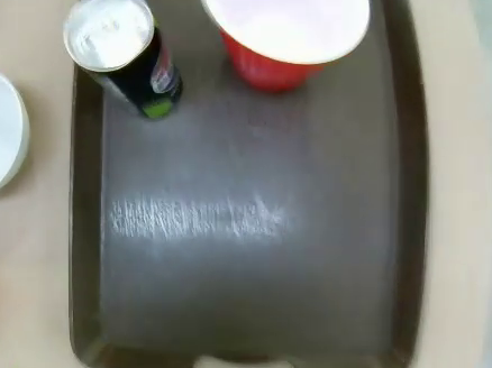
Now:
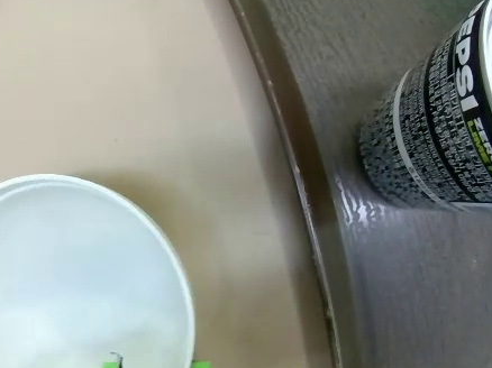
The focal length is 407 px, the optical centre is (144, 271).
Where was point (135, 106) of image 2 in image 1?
[31, 50]
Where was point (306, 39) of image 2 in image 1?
hidden
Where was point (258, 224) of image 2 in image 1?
[66, 115]
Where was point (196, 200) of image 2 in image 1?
[42, 98]
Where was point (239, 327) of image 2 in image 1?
[43, 165]
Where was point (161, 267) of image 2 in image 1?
[14, 125]
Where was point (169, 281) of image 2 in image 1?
[16, 132]
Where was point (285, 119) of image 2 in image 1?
hidden
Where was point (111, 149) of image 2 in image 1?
[14, 68]
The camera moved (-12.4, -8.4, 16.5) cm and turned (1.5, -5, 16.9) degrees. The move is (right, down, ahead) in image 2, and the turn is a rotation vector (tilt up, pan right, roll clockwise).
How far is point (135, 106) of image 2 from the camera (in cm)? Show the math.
Match in image 1: (31, 50)
Lens distortion: too large to triangulate
Estimated depth ≈ 17.7 cm
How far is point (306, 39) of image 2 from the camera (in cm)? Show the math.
Match in image 1: hidden, so can't triangulate
Estimated depth ≈ 15.2 cm
